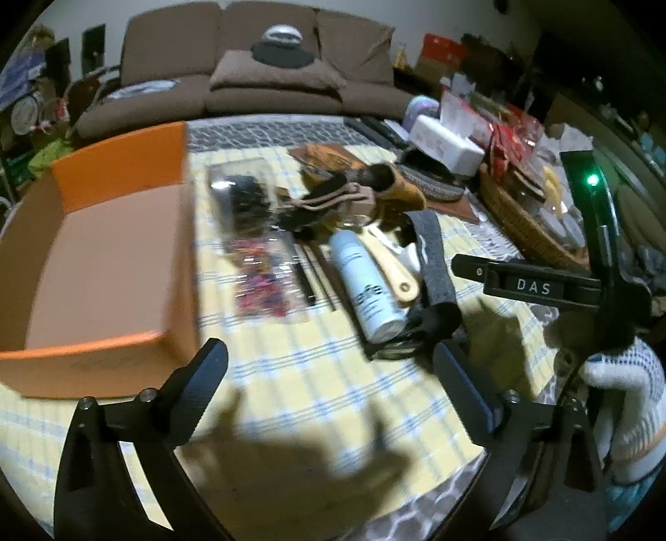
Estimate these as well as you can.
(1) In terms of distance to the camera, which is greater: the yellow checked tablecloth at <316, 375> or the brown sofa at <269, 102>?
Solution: That would be the brown sofa.
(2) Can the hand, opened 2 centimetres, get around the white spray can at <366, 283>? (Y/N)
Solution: N
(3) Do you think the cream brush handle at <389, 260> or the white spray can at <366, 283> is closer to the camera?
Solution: The white spray can, by the look of it.
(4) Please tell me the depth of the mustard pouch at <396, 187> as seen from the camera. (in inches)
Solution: 10.0 inches from the camera.
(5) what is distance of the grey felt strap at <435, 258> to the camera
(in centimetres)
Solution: 26.7 centimetres or so.
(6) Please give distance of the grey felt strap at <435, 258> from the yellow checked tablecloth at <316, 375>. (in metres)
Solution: Looks like 0.175 metres.
